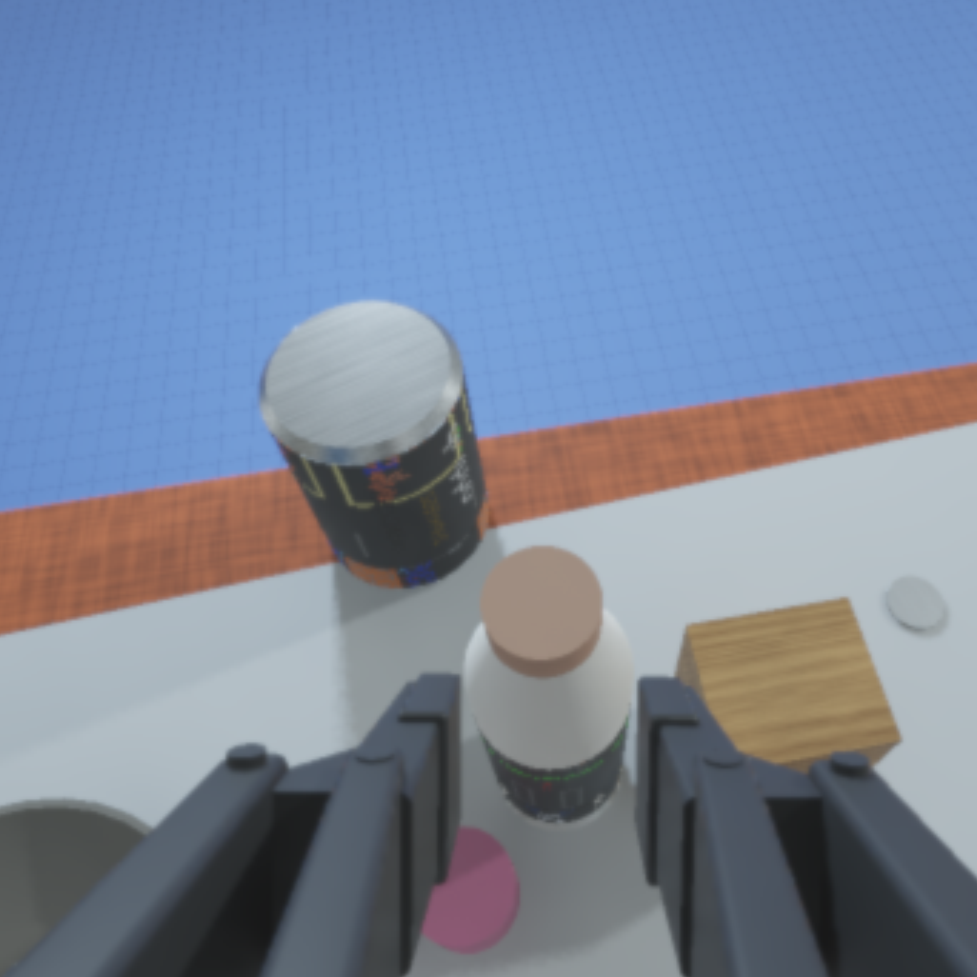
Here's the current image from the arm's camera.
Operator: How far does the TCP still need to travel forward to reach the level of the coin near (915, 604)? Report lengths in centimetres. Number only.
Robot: 23.2
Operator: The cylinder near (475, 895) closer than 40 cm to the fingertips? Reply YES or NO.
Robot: YES
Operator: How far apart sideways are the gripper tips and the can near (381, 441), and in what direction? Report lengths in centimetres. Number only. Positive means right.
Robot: -5.7
